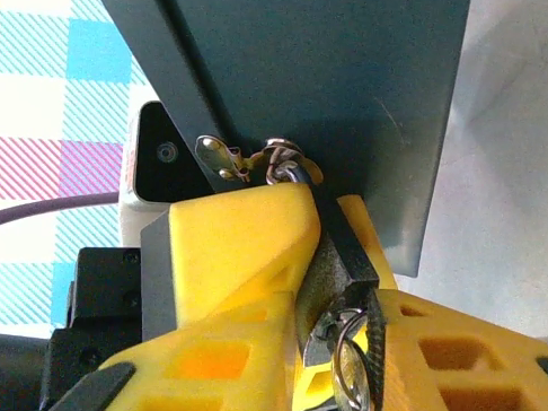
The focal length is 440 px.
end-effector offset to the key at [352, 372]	0 centimetres right / 0 centimetres down / 1 centimetre back
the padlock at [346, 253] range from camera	9 centimetres
